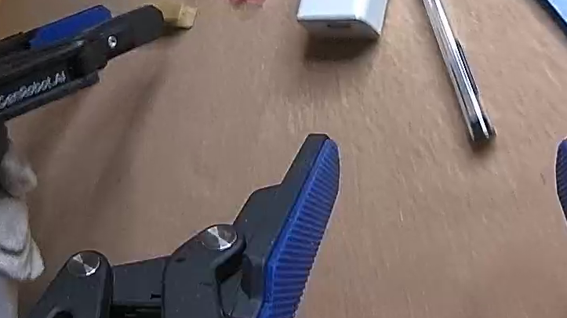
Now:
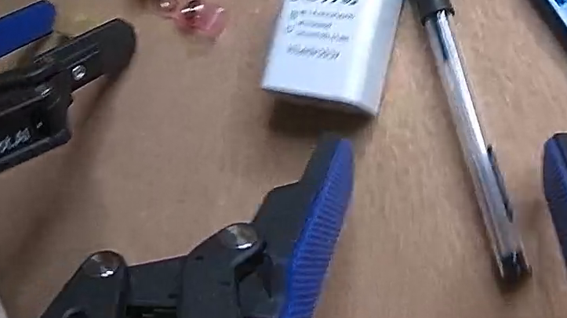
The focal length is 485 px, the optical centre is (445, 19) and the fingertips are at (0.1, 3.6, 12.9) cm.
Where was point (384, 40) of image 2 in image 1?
out of view
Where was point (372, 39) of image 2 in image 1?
out of view
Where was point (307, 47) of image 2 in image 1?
out of view
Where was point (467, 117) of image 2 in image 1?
[442, 27]
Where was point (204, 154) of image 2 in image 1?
[253, 86]
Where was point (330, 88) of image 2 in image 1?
[344, 10]
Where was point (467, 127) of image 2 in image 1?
[443, 34]
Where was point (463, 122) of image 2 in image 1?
[440, 31]
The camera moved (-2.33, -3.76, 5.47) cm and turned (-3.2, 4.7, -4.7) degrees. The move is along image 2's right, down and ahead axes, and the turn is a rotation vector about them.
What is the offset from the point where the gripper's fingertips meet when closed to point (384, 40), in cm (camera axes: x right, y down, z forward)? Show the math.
Same point in image 1: out of view, so can't triangulate
Depth by eye ~ 14.8 cm
Right of the camera = (x - centre x) * depth / focal length = (384 - 445) * 14.8 / 485 = -1.9 cm
Down from the camera = (y - centre y) * depth / focal length = (40 - 19) * 14.8 / 485 = 0.6 cm
From the fingertips = (right, down, depth) - fingertips = (-1.9, 0.6, 14.8) - (0.1, 3.6, 12.9) = (-2.0, -3.0, 1.9) cm
Would the fingertips close on that exact spot? no
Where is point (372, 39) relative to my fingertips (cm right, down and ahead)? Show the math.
Same point in image 1: out of view, so can't triangulate
Depth by eye ~ 14.0 cm
Right of the camera = (x - centre x) * depth / focal length = (372 - 445) * 14.0 / 485 = -2.1 cm
Down from the camera = (y - centre y) * depth / focal length = (39 - 19) * 14.0 / 485 = 0.6 cm
From the fingertips = (right, down, depth) - fingertips = (-2.1, 0.6, 14.0) - (0.1, 3.6, 12.9) = (-2.2, -3.0, 1.1) cm
Would the fingertips close on that exact spot? no
